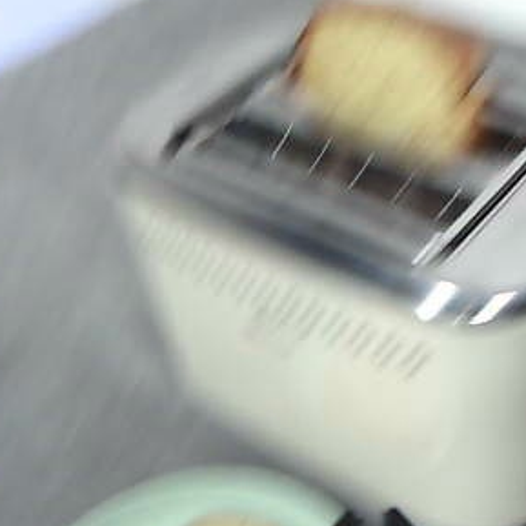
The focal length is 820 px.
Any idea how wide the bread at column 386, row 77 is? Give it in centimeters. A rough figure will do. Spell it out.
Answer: Six centimetres.
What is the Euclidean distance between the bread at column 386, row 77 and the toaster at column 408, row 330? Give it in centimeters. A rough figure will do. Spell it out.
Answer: Thirteen centimetres.
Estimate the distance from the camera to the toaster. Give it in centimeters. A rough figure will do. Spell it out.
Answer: Thirty-two centimetres.
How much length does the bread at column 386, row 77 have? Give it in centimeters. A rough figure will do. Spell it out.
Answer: Ten centimetres.
